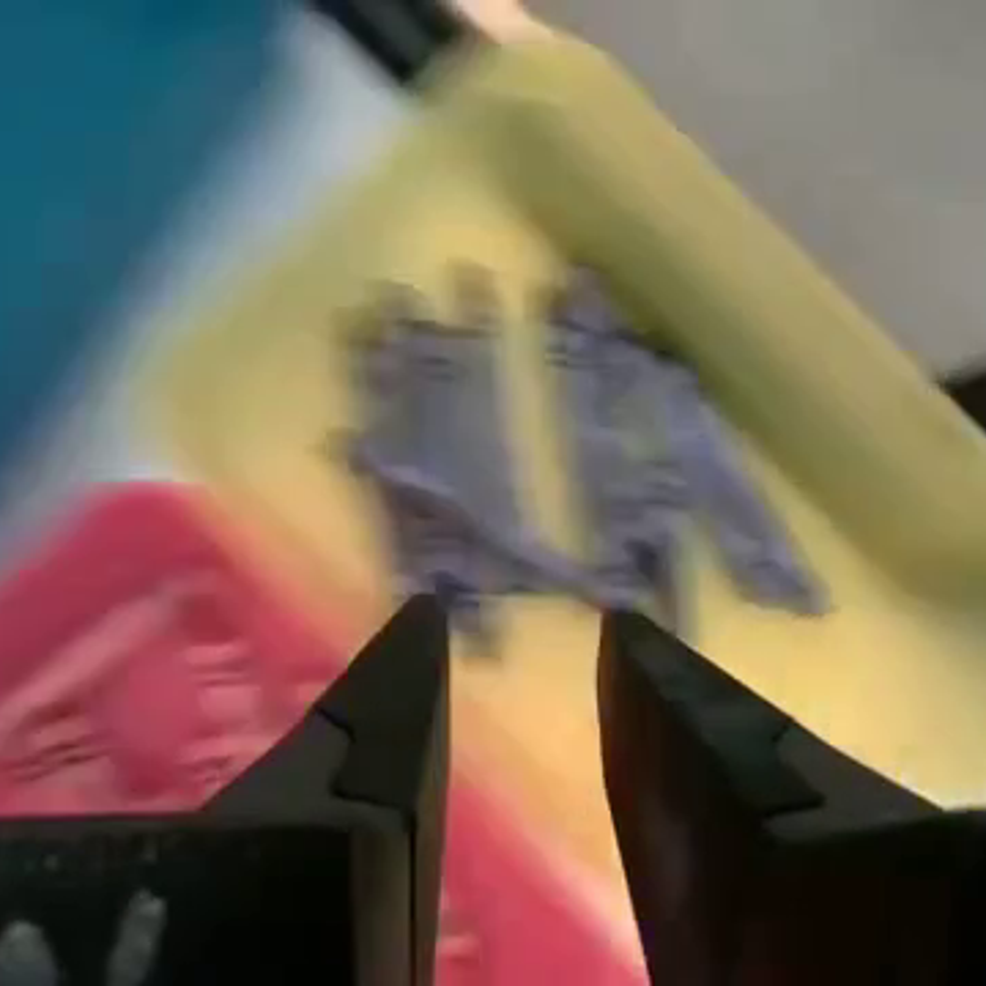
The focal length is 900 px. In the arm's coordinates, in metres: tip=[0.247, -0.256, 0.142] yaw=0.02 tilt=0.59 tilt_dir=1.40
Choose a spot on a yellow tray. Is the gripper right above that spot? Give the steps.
Yellow tray: at (765, 357)
Where the gripper would land: (413, 675)
Gap right in the picture ≈ 0.088 m
Gap up in the picture ≈ 0.082 m
Picture right, in the arm's axes = (cos(yaw), sin(yaw)) = (cos(0.02), sin(0.02)) = (1.000, 0.020)
Picture up, in the arm's axes = (-sin(yaw), cos(yaw)) = (-0.020, 1.000)
Move = gap right × picture right + gap up × picture up = 0.088 × (1.000, 0.020) + 0.082 × (-0.020, 1.000) = (0.086, 0.084) m
Goal = tip + move = (0.247, -0.256) + (0.086, 0.084) = (0.333, -0.172) m
Length of the move = √(0.086² + 0.084²) = 0.120 m
Lined up (within 0.02 m)? 0.120 ≥ 0.02, so no
